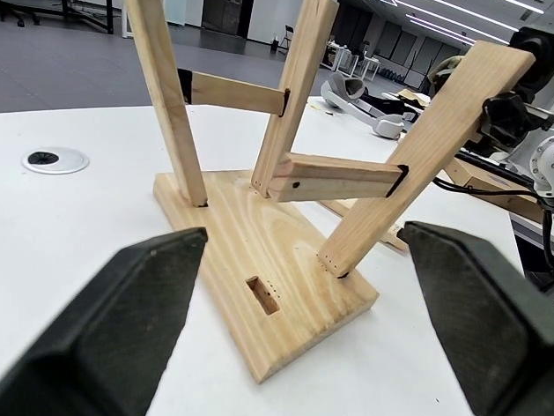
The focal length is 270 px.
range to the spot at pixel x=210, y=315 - 205 millimeters
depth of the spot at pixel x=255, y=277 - 216 millimeters
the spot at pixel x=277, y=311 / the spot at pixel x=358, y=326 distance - 93 millimeters
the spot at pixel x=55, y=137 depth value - 334 millimeters
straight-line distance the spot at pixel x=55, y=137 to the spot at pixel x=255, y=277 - 304 millimeters
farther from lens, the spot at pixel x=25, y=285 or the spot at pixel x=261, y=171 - the spot at pixel x=261, y=171
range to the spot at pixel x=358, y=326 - 239 millimeters
